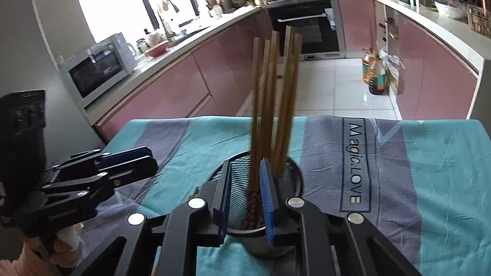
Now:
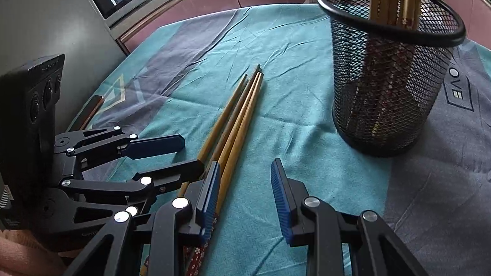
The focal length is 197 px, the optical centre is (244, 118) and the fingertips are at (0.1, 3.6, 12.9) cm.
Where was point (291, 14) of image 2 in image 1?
[227, 129]
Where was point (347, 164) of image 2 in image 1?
[243, 264]
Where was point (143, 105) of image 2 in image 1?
[122, 207]
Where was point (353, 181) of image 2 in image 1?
[246, 274]
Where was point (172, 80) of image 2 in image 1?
[141, 189]
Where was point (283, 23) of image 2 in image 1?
[220, 140]
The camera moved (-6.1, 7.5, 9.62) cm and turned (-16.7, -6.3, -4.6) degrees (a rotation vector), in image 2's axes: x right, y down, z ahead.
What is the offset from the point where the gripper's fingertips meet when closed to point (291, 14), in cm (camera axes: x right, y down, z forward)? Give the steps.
In image 1: (227, 129)
Lens distortion: too large to triangulate
Estimated depth ≈ 27.6 cm
Right of the camera ≈ 7.5 cm
Down from the camera ≈ -16.4 cm
Offset = (right, down, depth) - fingertips = (7.5, -16.4, 27.6) - (0.1, 3.6, 12.9) = (7.4, -20.0, 14.7) cm
Between the fingers? no
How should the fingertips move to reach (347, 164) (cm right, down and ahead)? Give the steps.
In image 1: (243, 264)
Lens distortion: too large to triangulate
Estimated depth ≈ 12.0 cm
Right of the camera ≈ 7.1 cm
Down from the camera ≈ 3.2 cm
Offset = (right, down, depth) - fingertips = (7.1, 3.2, 12.0) - (0.1, 3.6, 12.9) = (7.0, -0.4, -0.9) cm
Between the fingers? no
